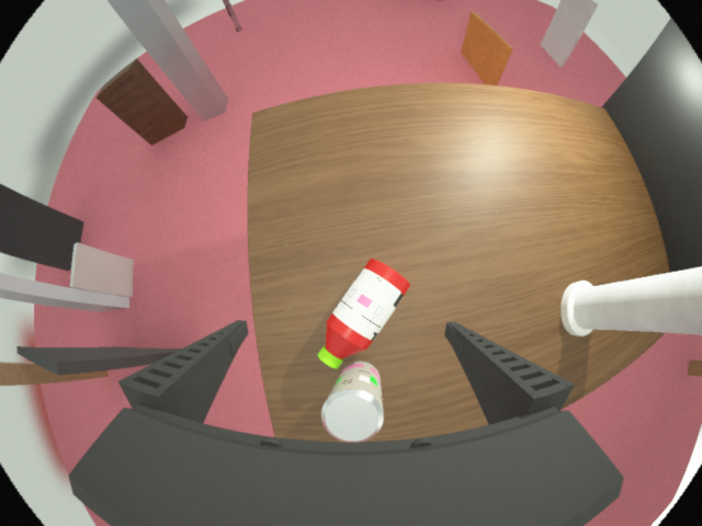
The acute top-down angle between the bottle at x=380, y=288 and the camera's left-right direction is 55 degrees.
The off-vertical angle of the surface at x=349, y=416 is 90 degrees.
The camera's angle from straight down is 12 degrees.
